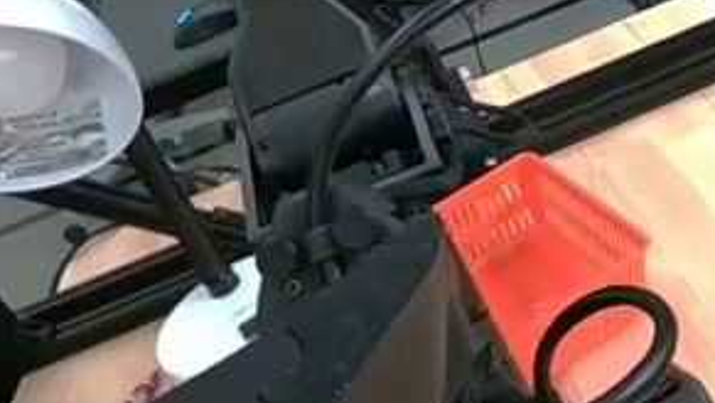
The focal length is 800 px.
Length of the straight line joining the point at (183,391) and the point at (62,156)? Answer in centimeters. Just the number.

46.3

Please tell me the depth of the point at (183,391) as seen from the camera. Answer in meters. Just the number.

0.067

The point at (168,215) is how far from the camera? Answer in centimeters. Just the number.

60.2

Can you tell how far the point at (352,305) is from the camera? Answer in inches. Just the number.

3.1

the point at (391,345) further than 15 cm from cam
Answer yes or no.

No

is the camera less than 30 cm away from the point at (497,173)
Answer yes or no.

No

